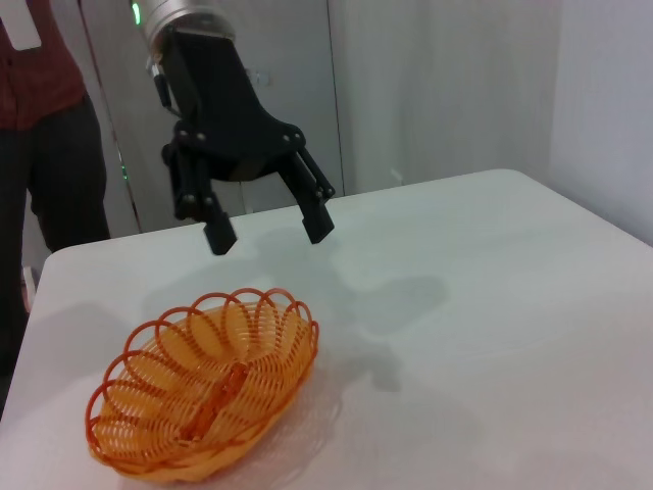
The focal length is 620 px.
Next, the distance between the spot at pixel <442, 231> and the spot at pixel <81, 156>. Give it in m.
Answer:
0.852 m
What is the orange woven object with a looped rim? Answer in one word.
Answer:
Basket
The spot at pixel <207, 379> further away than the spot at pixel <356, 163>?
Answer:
No
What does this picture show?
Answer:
A black robot gripper hangs above a white table with an orange woven basket on it, and a person stands at the left edge.
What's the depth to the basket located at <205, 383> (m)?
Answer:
0.454 m
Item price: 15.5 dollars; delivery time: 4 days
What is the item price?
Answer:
The item price is 15.5 dollars.
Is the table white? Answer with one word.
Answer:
Yes
